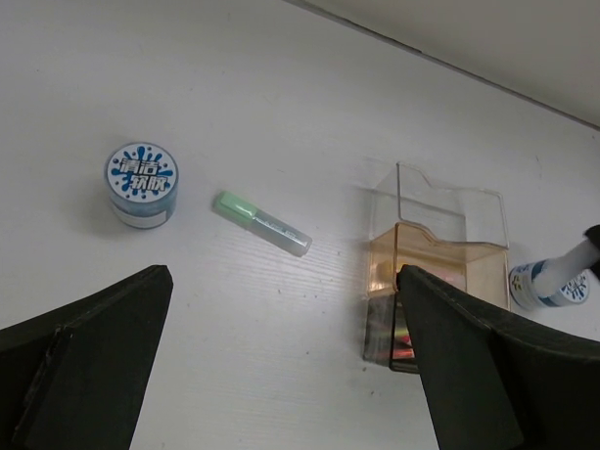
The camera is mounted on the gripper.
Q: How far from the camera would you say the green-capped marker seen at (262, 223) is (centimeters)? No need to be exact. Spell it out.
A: forty-three centimetres
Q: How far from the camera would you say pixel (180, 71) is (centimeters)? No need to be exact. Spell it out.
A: forty-seven centimetres
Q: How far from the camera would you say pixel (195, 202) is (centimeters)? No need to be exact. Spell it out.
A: forty-two centimetres
